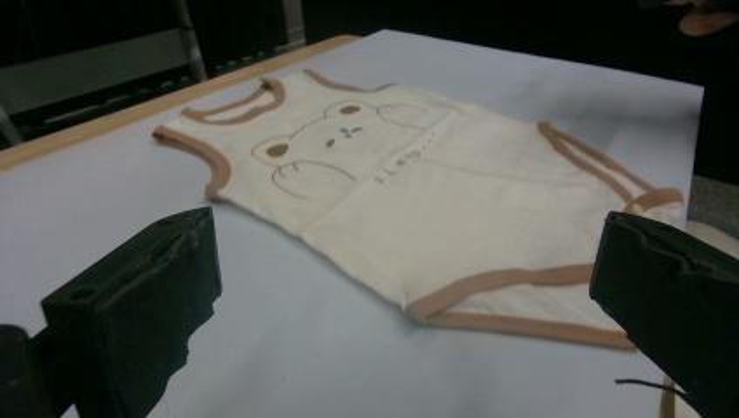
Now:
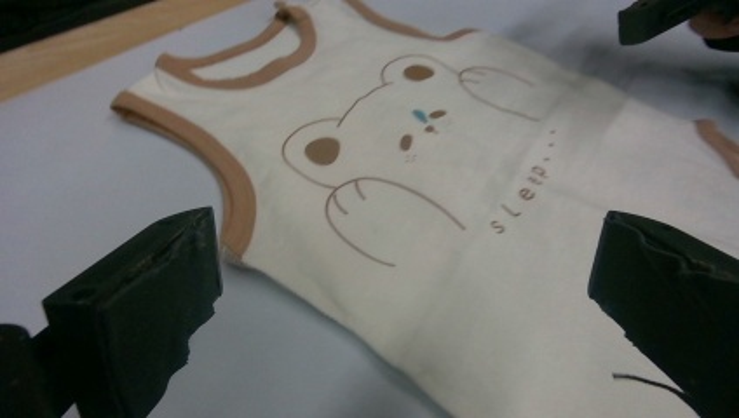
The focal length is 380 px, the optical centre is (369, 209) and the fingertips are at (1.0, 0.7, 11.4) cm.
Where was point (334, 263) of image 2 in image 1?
[272, 197]
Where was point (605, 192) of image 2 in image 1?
[459, 160]
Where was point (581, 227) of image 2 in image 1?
[434, 177]
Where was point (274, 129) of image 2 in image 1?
[249, 142]
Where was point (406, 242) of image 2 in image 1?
[318, 188]
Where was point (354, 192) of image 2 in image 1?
[292, 167]
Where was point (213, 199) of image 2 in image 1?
[206, 175]
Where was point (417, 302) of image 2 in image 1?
[318, 212]
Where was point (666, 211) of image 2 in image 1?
[499, 168]
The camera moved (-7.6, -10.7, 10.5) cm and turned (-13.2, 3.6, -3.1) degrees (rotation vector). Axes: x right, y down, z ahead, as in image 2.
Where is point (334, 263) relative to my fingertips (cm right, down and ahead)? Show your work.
In image 1: (272, 197)
Lens distortion: small
Corrected for the turn = (272, 197) rotated by (13.2, -3.6, 3.1) degrees = (245, 100)
Disparity in y = 100 - 263 = -163 px
Pixels from centre = 100 - 209 = -109 px
Depth = (focal length * move down - pixels from centre * move ahead) / disparity = (380 * (-10.7) - (-109) * 10.5) / (-163) = (-4066 - (-1144.5)) / (-163) = -2921.5 / (-163) = 17.9 cm
Right of the camera = (x - centre x) * depth / focal length = (334 - 369) * 17.9 / 380 = -1.6 cm
Down from the camera = (y - centre y) * depth / focal length = (263 - 209) * 17.9 / 380 = 2.5 cm
From the fingertips = (right, down, depth) - fingertips = (-1.6, 2.5, 17.9) - (1.0, 0.7, 11.4) = (-2.6, 1.8, 6.5) cm
Between the fingers? no
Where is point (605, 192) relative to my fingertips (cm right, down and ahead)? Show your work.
In image 1: (459, 160)
Lens distortion: small
Corrected for the turn = (459, 160) rotated by (13.2, -3.6, 3.1) degrees = (443, 73)
Disparity in x = 443 - 605 = -162 px
Pixels from centre = 443 - 369 = 74 px
Depth = (focal length * move right - pixels from centre * move ahead) / disparity = (380 * (-7.6) - 74 * 10.5) / (-162) = (-2888 - 777) / (-162) = -3665 / (-162) = 22.6 cm
Right of the camera = (x - centre x) * depth / focal length = (605 - 369) * 22.6 / 380 = 14.0 cm
Down from the camera = (y - centre y) * depth / focal length = (192 - 209) * 22.6 / 380 = -1.0 cm
From the fingertips = (right, down, depth) - fingertips = (14.0, -1.0, 22.6) - (1.0, 0.7, 11.4) = (13.0, -1.7, 11.2) cm
Between the fingers? no
